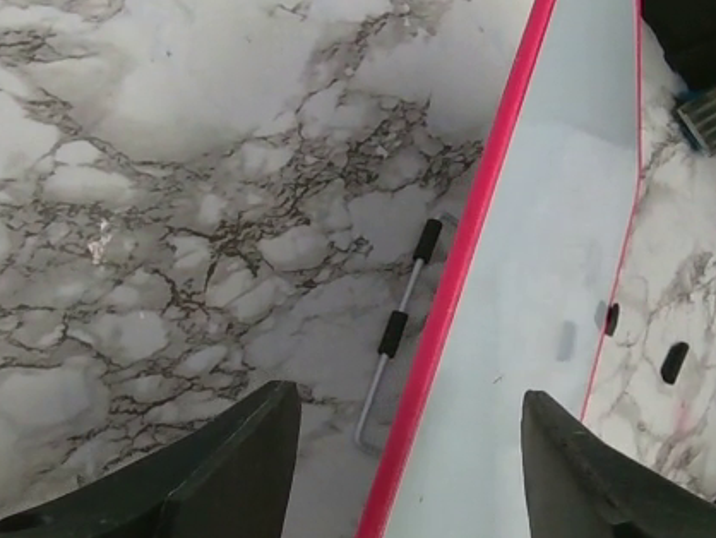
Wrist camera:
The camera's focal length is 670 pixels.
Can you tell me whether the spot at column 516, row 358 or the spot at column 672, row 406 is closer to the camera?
spot at column 516, row 358
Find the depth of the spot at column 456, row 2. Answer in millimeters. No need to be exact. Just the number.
447
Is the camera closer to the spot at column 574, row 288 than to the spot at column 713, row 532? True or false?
False.
